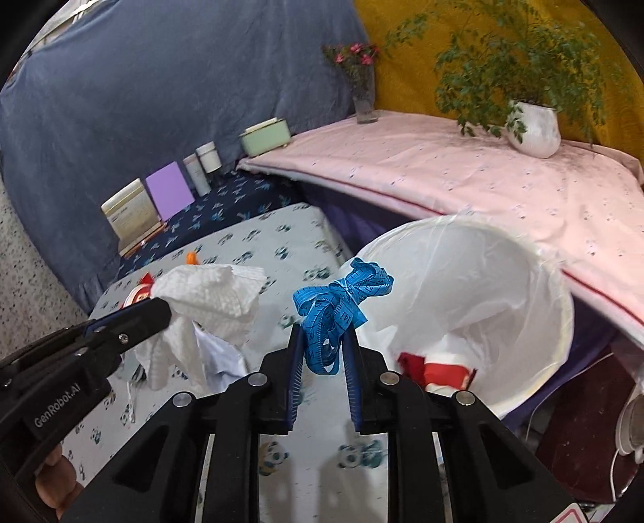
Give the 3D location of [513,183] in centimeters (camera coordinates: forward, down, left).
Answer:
(32.7, -15.4, -33.6)

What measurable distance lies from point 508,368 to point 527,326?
6.9cm

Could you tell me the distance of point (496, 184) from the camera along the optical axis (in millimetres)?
337

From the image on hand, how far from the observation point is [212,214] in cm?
73.9

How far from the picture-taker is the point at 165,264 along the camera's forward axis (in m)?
0.498

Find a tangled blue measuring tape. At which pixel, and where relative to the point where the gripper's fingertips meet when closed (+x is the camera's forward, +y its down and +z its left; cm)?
[342, 297], offset (-0.4, -2.3, -0.8)

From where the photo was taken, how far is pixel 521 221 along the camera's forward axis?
249 mm

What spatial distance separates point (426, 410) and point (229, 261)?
1.332 ft

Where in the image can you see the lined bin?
(564, 322)

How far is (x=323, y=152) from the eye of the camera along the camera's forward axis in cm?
69.2

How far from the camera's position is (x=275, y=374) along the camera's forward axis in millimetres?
83

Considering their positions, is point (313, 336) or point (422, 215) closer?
point (313, 336)

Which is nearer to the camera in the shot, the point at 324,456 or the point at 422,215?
the point at 324,456

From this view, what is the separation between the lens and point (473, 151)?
1.518 ft

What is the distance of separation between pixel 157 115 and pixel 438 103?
40.39 inches

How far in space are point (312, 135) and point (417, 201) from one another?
30.36 inches

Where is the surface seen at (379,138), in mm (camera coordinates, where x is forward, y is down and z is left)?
(677, -403, -170)

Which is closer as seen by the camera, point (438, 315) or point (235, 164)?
point (438, 315)

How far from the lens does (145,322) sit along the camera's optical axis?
0.343ft
